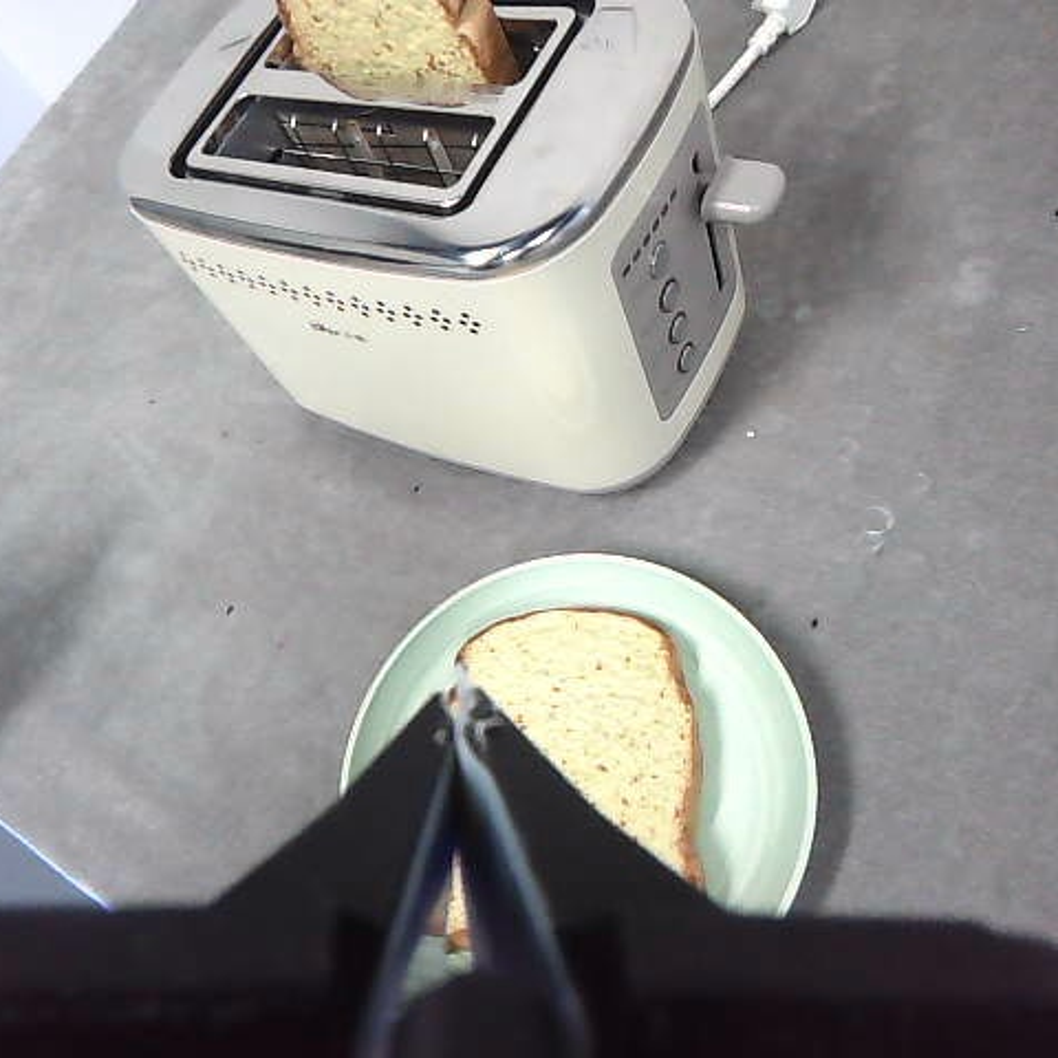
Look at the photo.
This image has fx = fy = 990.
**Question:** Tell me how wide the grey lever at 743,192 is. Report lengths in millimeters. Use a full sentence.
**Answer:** The grey lever at 743,192 measures 28 millimeters across.

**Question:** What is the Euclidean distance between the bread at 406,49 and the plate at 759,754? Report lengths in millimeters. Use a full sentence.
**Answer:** Measured in 3D, the distance from the bread at 406,49 to the plate at 759,754 is 328 millimeters.

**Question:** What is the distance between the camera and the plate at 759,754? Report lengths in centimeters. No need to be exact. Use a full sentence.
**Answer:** The camera sees the plate at 759,754 at a depth of 41 centimeters.

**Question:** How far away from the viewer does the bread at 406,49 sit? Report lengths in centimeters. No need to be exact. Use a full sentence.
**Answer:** In this image, the depth of the bread at 406,49 is roughly 42 centimeters.

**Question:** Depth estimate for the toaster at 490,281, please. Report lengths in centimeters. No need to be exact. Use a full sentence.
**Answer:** In this image, the depth of the toaster at 490,281 is roughly 36 centimeters.

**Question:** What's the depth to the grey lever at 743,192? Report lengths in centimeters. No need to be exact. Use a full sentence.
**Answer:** The grey lever at 743,192 is at a depth of 39 centimeters.

